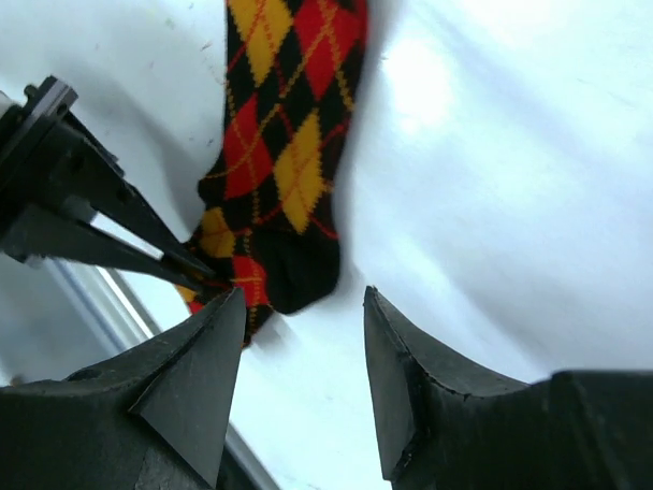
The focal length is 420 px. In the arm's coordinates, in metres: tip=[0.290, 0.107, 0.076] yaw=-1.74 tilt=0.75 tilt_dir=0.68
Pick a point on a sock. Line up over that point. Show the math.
Sock: pixel (264, 233)
Spot straight below the gripper: (388, 240)
Gap right in the image ≈ -0.065 m
Gap up in the image ≈ -0.007 m
Image right, in the arm's axes = (cos(yaw), sin(yaw)) = (cos(-1.74), sin(-1.74)) = (-0.168, -0.986)
Image up, in the arm's axes = (-sin(yaw), cos(yaw)) = (0.986, -0.168)
Move = gap right × image right + gap up × image up = -0.065 × (-0.168, -0.986) + (-0.007) × (0.986, -0.168) = (0.004, 0.065) m
Target = tip + move = (0.290, 0.107) + (0.004, 0.065) = (0.294, 0.172) m
Distance to move = √(0.004² + 0.065²) = 0.065 m
Already lined up (within 0.02 m)? 0.065 ≥ 0.02, so no
